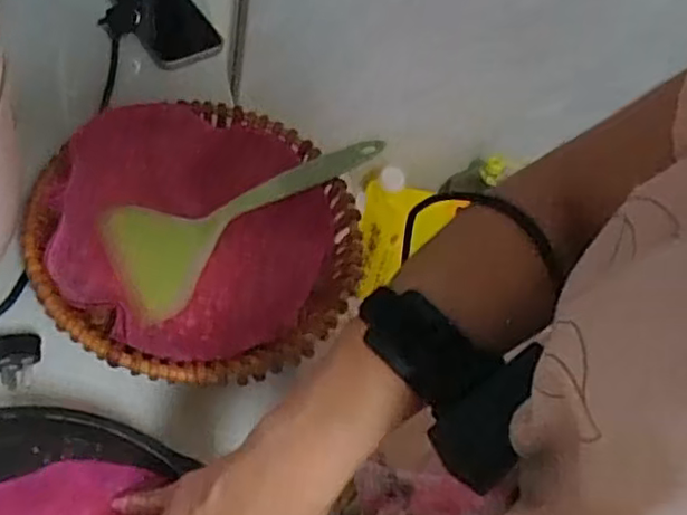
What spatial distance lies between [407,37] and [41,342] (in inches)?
34.74

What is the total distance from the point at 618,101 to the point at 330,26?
593mm

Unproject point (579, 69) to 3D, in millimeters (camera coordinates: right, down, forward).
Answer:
(412, -335, 1367)

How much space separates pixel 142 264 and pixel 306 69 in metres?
0.733

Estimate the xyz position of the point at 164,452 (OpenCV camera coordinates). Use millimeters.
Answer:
(-112, 122, 453)

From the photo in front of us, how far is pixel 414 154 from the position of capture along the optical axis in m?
1.443

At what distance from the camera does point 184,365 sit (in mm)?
507

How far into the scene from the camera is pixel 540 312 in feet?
1.204

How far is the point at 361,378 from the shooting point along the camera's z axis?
1.197 ft

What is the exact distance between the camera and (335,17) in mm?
1148

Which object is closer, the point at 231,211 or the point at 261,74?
the point at 231,211

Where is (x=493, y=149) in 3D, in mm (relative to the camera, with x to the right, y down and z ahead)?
(280, -209, 1456)

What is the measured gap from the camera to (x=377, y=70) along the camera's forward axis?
4.172 feet

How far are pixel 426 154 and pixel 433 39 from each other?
259 millimetres

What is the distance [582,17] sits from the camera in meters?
1.280

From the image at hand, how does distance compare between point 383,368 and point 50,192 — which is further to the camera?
point 50,192

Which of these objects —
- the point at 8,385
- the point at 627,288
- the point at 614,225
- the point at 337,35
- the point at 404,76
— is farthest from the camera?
the point at 404,76

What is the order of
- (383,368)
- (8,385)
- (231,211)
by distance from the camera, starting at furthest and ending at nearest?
(231,211) > (8,385) > (383,368)

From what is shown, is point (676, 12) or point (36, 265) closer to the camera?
point (36, 265)

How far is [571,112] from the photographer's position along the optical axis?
143.6 centimetres

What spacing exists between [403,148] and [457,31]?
255 mm

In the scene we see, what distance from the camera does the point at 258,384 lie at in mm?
514

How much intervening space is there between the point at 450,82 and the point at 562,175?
98.8cm
